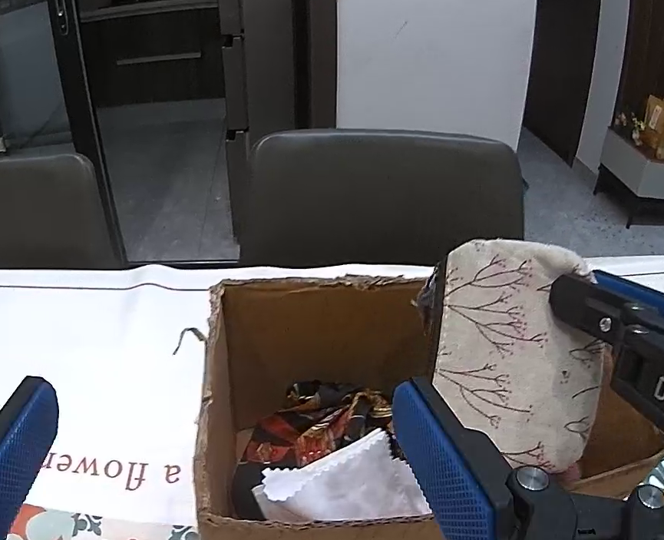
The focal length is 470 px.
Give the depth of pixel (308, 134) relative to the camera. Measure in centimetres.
56.3 cm.
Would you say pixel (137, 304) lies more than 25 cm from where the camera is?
Yes.
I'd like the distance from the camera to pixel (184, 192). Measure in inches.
83.3 in.
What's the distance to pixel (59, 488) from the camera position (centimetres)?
28.4 cm.
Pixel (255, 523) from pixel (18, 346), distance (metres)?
0.369 m.
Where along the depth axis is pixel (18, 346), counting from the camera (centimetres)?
39.0 cm.
